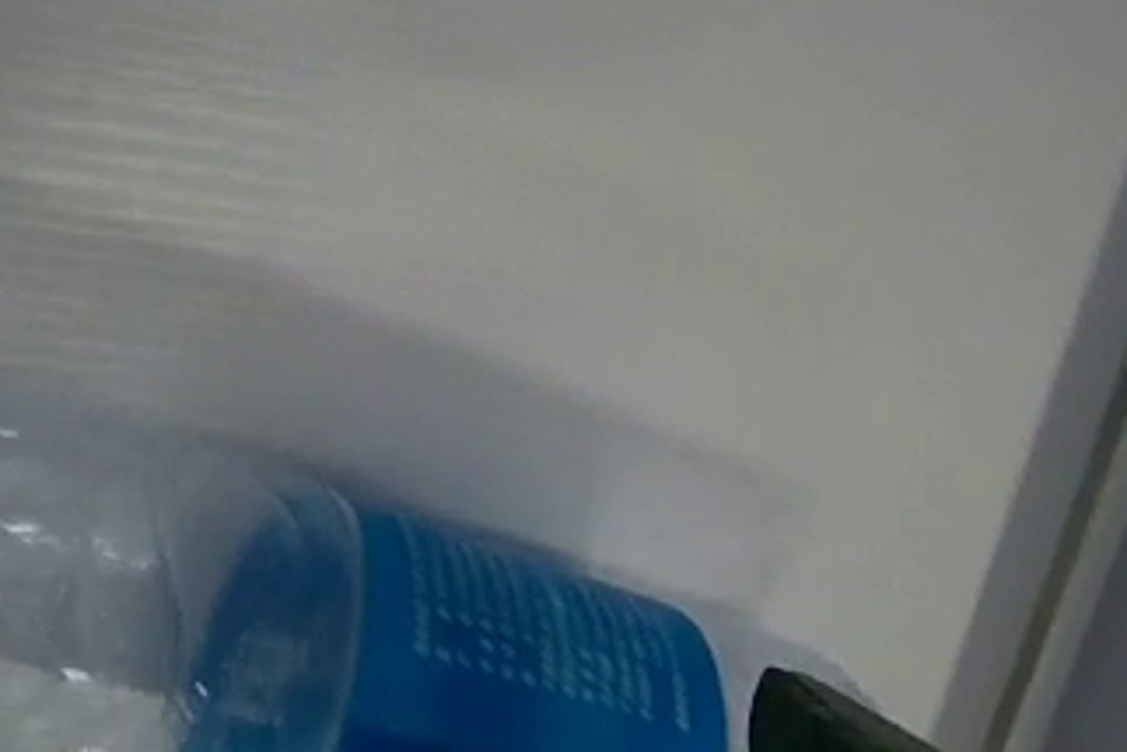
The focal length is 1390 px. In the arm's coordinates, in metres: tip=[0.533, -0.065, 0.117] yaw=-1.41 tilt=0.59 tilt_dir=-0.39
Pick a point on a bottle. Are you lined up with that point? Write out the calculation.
Bottle: at (260, 690)
Spot straight below the gripper: (193, 459)
Gap right in the picture ≈ 0.000 m
Gap up in the picture ≈ -0.021 m
Picture right, in the arm's axes = (cos(yaw), sin(yaw)) = (cos(-1.41), sin(-1.41)) = (0.160, -0.987)
Picture up, in the arm's axes = (-sin(yaw), cos(yaw)) = (0.987, 0.160)
Move = gap right * picture right + gap up * picture up = 0.000 * (0.160, -0.987) + (-0.021) * (0.987, 0.160) = (-0.021, -0.003) m
Target = tip + move = (0.533, -0.065) + (-0.021, -0.003) = (0.512, -0.068) m
Length of the move = sqrt((-0.021)^2 + (-0.003)^2) = 0.021 m
Lined up (within 0.02 m)? 0.021 >= 0.02, so no
